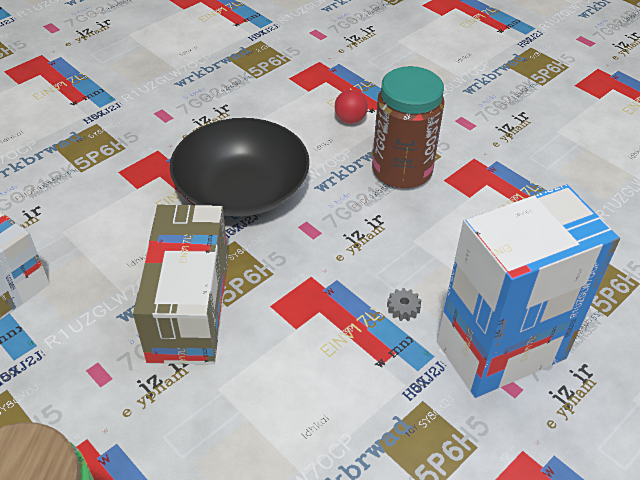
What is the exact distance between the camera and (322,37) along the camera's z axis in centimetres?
104.0

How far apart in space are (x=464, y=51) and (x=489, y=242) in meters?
0.52

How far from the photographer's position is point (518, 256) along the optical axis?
56.5cm

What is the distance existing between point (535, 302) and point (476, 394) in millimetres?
117

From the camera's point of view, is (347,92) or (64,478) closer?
(64,478)

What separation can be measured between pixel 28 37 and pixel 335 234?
1.755ft

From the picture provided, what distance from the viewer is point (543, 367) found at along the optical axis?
69.0cm

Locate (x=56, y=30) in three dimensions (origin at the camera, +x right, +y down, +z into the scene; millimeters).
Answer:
(-355, -282, 1043)

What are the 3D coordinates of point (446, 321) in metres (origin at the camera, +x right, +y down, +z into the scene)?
(0.110, 0.071, 0.676)

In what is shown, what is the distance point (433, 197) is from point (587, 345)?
0.745ft

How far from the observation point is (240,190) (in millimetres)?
835

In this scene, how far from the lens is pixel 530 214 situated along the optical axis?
1.950 ft

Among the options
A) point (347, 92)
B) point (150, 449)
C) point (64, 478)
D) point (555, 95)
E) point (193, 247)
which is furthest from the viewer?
point (555, 95)

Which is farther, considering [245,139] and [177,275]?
[245,139]

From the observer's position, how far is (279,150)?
2.817 feet

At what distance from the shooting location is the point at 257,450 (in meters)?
0.64

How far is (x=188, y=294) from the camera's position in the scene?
25.59 inches

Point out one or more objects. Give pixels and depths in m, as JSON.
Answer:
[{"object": "bowl", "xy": [240, 165], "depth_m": 0.862}, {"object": "jar", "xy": [407, 126], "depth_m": 0.775}]
